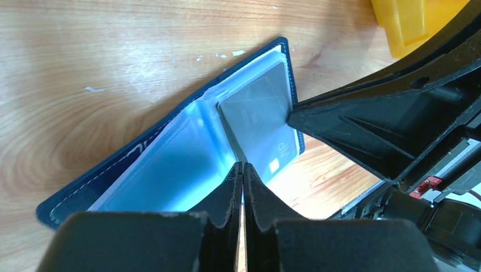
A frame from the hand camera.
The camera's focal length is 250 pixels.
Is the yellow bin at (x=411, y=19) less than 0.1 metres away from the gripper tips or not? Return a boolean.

false

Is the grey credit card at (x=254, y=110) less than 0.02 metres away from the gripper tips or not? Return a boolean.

false

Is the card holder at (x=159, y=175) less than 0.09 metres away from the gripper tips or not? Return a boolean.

true

